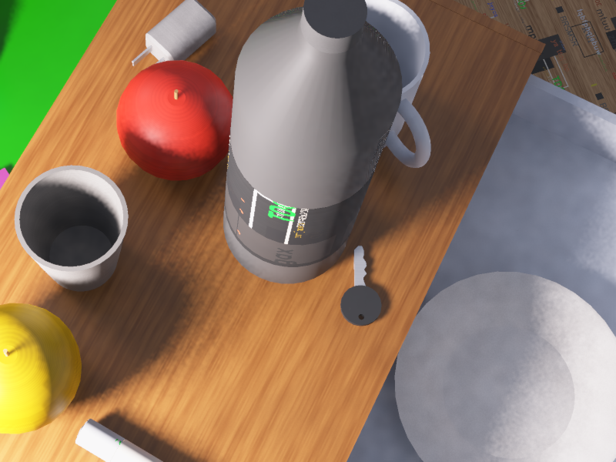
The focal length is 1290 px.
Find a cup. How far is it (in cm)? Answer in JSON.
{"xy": [73, 225], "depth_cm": 87.5}
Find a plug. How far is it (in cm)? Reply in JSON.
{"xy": [179, 33], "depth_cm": 90.5}
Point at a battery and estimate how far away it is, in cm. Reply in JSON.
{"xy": [110, 444], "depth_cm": 81.7}
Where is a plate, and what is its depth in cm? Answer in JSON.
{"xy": [508, 374], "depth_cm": 95.1}
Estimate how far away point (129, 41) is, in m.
0.93
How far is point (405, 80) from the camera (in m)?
0.91
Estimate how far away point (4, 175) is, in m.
1.31
